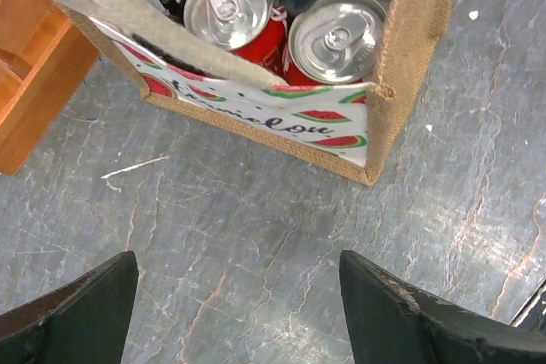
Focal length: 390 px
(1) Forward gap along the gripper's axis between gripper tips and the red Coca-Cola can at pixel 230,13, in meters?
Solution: 0.149
